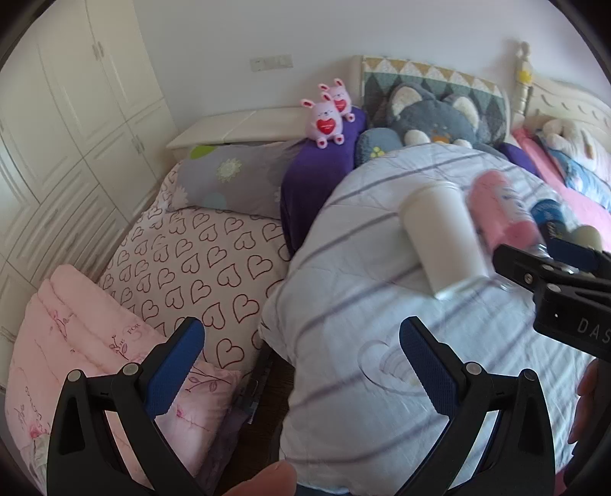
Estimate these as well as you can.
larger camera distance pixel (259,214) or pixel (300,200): pixel (259,214)
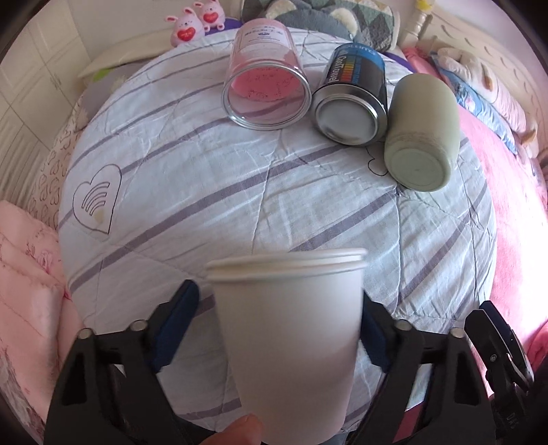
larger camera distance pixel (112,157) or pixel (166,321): pixel (112,157)
